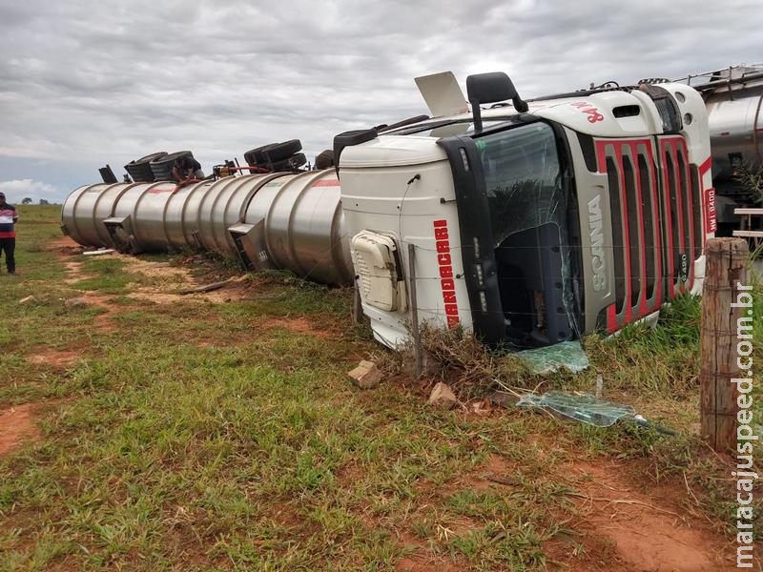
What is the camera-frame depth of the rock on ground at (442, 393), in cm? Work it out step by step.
Opposite edges: (428, 400), (457, 400)
Physical size across the view ~ 20.9 cm
Size in the image = 457 - 428 = 29 px
Focal length ~ 590 px
Depth = focal length * physical size / size in the image = 590 * 20.9 / 29 = 425.2 cm
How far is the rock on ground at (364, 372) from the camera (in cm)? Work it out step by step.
Opposite edges: (355, 385), (377, 365)
Physical size across the view ~ 23.8 cm
Size in the image = sqrt((377 - 355)**2 + (385 - 365)**2) = 30 px
Depth = focal length * physical size / size in the image = 590 * 23.8 / 30 = 468.1 cm
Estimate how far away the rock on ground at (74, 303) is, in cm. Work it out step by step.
Opposite edges: (64, 304), (86, 302)
Physical size across the view ~ 31.8 cm
Size in the image = sqrt((86 - 64)**2 + (304 - 302)**2) = 22 px
Depth = focal length * physical size / size in the image = 590 * 31.8 / 22 = 852.8 cm
